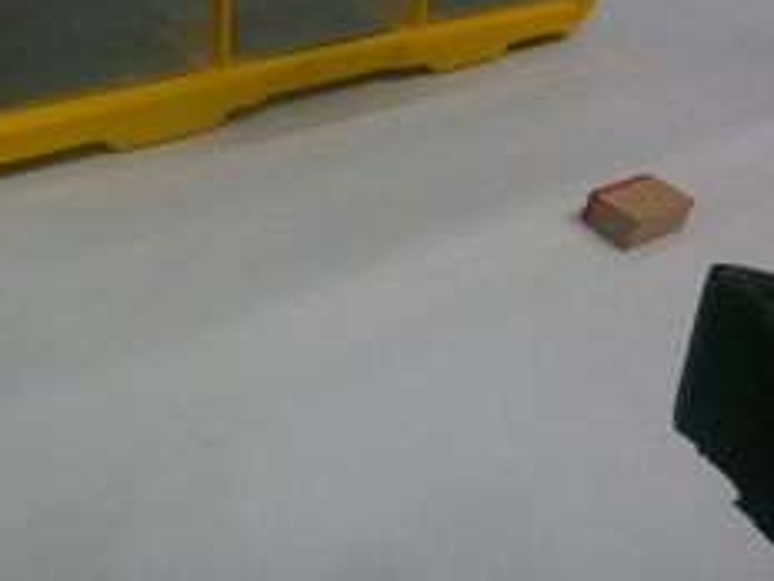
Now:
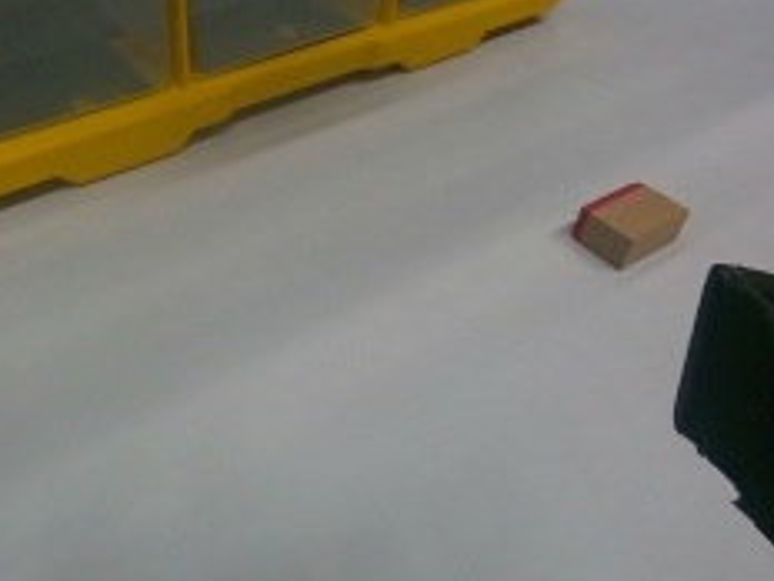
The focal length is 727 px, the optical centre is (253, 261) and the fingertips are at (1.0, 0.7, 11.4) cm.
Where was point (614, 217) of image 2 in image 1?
[622, 201]
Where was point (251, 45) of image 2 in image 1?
[288, 37]
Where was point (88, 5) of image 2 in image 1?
out of view
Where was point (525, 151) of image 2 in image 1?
[542, 147]
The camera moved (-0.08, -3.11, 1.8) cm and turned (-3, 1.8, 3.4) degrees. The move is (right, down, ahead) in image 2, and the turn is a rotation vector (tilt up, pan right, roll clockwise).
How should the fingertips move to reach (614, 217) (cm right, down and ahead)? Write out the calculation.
Same point in image 1: (622, 201)
Lens distortion: small
Without the rotation = (622, 201) rotated by (3, -1.8, -3.4) degrees = (591, 143)
Parallax in y = 143 - 217 = -74 px
Pixels from centre = 143 - 261 = -118 px
Depth = (focal length * move down - pixels from centre * move ahead) / parallax = (727 * (-3.11) - (-118) * 1.8) / (-74) = (-2260.97 - (-212.4)) / (-74) = -2048.57 / (-74) = 27.7 cm
Right of the camera = (x - centre x) * depth / focal length = (614 - 253) * 27.7 / 727 = 13.8 cm
Down from the camera = (y - centre y) * depth / focal length = (217 - 261) * 27.7 / 727 = -1.7 cm
From the fingertips = (right, down, depth) - fingertips = (13.8, -1.7, 27.7) - (1.0, 0.7, 11.4) = (12.8, -2.4, 16.3) cm
Would closing now pinch that exact spot? no
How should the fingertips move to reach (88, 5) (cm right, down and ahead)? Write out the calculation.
Same point in image 1: out of view, so can't triangulate
Depth by eye ≈ 27.6 cm
Right of the camera = (x - centre x) * depth / focal length = (88 - 253) * 27.6 / 727 = -6.3 cm
Down from the camera = (y - centre y) * depth / focal length = (5 - 261) * 27.6 / 727 = -9.7 cm
From the fingertips = (right, down, depth) - fingertips = (-6.3, -9.7, 27.6) - (1.0, 0.7, 11.4) = (-7.3, -10.4, 16.2) cm
Would closing now pinch that exact spot? no
